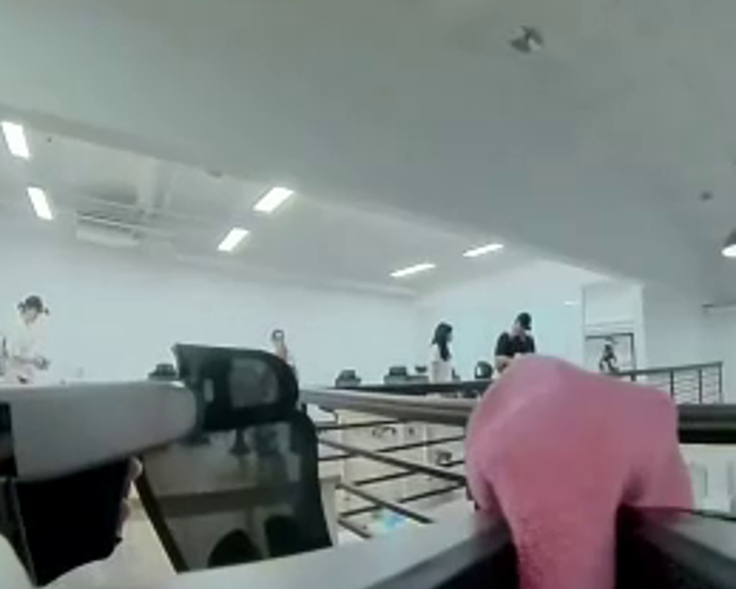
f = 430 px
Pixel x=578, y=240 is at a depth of 388 cm.
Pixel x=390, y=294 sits 740 cm from the camera.
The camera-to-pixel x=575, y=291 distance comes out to 552 cm.
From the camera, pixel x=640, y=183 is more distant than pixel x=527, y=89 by 86 cm.
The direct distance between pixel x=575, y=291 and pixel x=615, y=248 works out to 147 cm.
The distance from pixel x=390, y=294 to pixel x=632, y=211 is 420 cm.
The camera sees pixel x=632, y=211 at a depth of 424 cm.
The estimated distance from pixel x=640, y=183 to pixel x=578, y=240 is 144 cm.
